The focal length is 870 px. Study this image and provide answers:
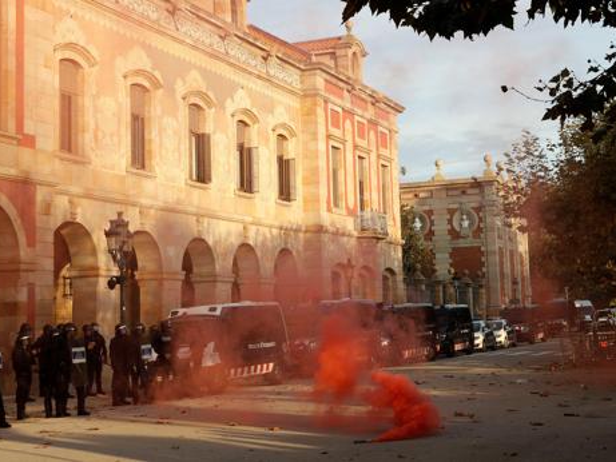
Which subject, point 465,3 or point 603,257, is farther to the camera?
point 603,257

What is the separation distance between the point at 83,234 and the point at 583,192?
14.0 m

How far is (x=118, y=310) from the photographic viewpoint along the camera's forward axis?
2551 cm

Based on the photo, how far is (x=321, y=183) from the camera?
120 ft

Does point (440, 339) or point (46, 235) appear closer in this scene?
point (46, 235)

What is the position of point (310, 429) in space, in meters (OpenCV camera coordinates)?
(0.04, 3.02, 13.16)

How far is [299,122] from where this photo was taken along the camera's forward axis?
36722 millimetres

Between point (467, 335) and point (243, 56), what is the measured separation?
1665cm

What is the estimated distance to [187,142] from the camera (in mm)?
29314

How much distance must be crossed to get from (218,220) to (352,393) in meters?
14.7

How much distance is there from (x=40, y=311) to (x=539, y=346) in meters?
32.6

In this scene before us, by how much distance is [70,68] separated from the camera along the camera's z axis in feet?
80.6

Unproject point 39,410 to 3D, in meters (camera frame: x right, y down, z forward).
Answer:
(-5.61, 3.75, 18.12)

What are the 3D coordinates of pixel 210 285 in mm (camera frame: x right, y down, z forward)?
(-3398, 1885, 30199)

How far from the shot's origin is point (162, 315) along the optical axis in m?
27.3

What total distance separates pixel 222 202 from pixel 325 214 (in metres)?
7.31

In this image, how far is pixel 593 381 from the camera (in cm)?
2126

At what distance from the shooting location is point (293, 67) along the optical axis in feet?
119

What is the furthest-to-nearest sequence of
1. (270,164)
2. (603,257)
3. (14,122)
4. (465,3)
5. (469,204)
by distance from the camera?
(469,204), (270,164), (603,257), (14,122), (465,3)

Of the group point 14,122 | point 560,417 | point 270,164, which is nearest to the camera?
point 560,417

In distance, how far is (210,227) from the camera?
3003 cm

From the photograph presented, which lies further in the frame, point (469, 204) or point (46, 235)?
point (469, 204)

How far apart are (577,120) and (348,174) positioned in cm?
1188
